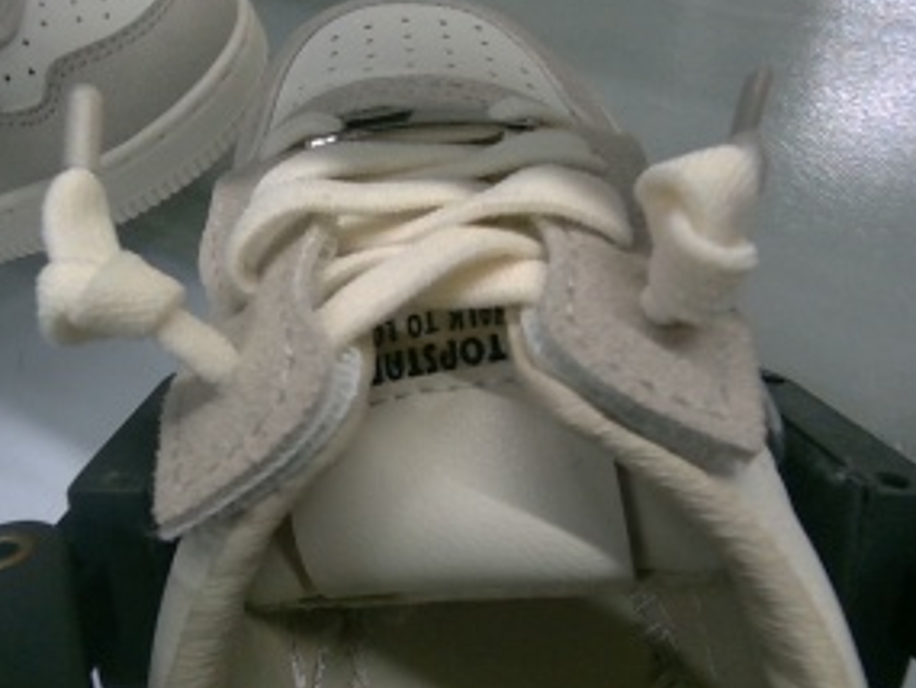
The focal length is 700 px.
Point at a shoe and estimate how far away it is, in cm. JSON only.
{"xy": [493, 557], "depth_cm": 6.3}
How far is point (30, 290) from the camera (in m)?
0.209
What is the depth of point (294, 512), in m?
0.067
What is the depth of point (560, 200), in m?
0.067
